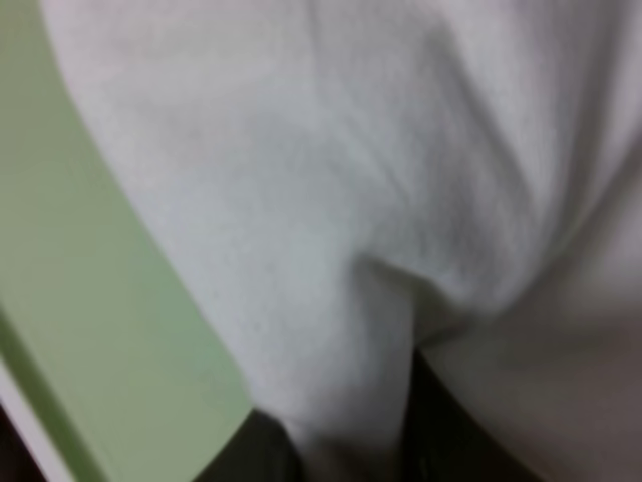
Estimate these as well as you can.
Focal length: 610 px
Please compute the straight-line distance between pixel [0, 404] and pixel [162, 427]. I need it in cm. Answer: roughly 10.8 centimetres
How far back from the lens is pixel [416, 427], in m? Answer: roughly 0.092 metres
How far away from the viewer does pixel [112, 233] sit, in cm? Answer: roughly 26.0 centimetres
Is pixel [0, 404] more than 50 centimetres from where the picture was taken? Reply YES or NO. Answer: NO
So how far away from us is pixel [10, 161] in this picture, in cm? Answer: roughly 27.4 centimetres
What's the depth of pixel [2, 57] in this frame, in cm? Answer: roughly 26.2 centimetres
